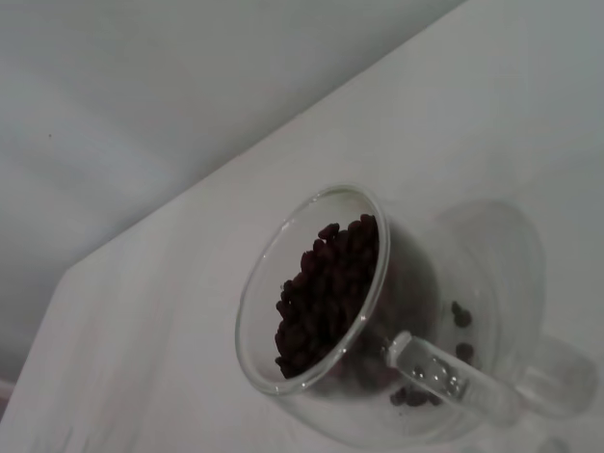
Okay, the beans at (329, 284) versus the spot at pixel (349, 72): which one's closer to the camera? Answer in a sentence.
Measured from the camera, the closer of the beans at (329, 284) and the spot at pixel (349, 72) is the beans at (329, 284).

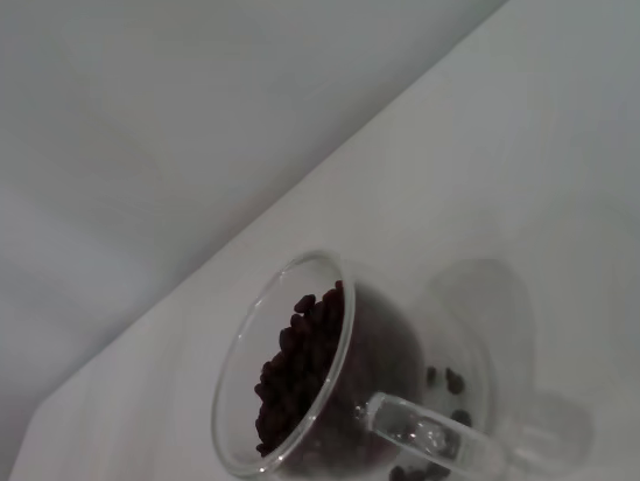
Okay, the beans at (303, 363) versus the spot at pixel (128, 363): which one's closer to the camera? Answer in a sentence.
Measured from the camera, the closer of the beans at (303, 363) and the spot at pixel (128, 363) is the beans at (303, 363).

